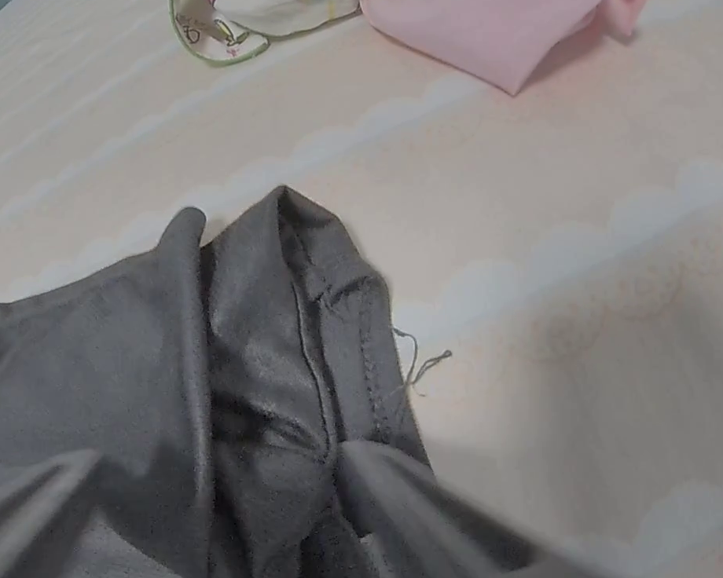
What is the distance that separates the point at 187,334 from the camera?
0.388 feet

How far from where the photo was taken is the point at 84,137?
0.662 feet

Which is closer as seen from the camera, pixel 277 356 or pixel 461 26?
pixel 277 356

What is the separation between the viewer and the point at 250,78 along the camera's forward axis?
7.29 inches

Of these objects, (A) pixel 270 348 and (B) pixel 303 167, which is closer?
(A) pixel 270 348

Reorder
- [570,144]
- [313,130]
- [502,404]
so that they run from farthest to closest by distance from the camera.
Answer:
[313,130], [570,144], [502,404]

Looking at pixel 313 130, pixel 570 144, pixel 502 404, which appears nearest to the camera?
pixel 502 404

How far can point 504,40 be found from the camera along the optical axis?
0.14 metres

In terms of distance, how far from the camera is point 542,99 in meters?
0.14

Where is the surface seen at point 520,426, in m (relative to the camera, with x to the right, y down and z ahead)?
(0.042, 0.035, 0.107)

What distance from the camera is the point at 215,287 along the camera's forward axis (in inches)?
4.76

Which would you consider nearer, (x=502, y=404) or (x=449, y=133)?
(x=502, y=404)

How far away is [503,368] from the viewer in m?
0.11

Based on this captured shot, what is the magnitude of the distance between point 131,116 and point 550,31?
0.21m

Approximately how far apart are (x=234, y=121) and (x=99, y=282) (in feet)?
0.32

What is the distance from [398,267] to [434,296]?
14 millimetres

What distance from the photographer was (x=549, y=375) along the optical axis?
11.0 centimetres

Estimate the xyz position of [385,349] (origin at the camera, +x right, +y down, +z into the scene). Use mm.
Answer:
(7, 17, 119)

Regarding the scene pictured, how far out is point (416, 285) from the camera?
4.99 inches

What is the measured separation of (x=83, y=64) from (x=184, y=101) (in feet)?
0.56

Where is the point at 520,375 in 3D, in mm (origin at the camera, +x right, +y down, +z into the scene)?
(43, 23, 112)

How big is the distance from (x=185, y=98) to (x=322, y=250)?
0.14m

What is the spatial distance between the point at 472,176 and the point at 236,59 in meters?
0.14
